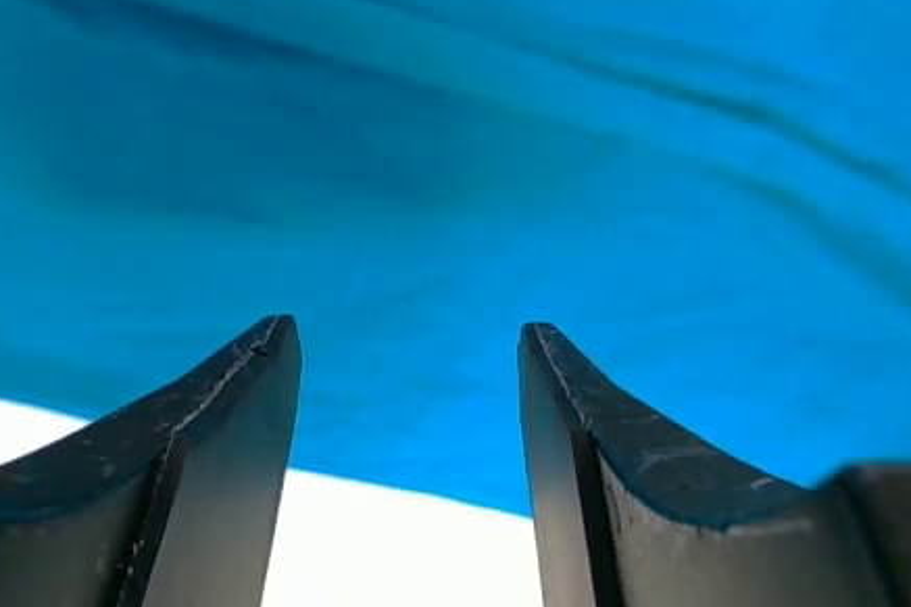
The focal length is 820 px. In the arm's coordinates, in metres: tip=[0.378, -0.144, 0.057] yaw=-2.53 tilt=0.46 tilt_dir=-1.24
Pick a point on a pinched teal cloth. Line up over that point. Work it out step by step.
Pinched teal cloth: at (688, 53)
Going straight down, the gripper lands at: (389, 249)
Gap right in the picture ~ 0.062 m
Gap up in the picture ~ 0.043 m
Picture right, in the arm's axes = (cos(yaw), sin(yaw)) = (cos(-2.53), sin(-2.53)) = (-0.819, -0.574)
Picture up, in the arm's axes = (-sin(yaw), cos(yaw)) = (0.574, -0.819)
Move = gap right * picture right + gap up * picture up = 0.062 * (-0.819, -0.574) + 0.043 * (0.574, -0.819) = (-0.026, -0.071) m
New position = tip + move = (0.378, -0.144) + (-0.026, -0.071) = (0.352, -0.215) m
Distance to move = sqrt((-0.026)**2 + (-0.071)**2) = 0.076 m
Lined up before moving (within 0.02 m)? 0.076 >= 0.02, so no
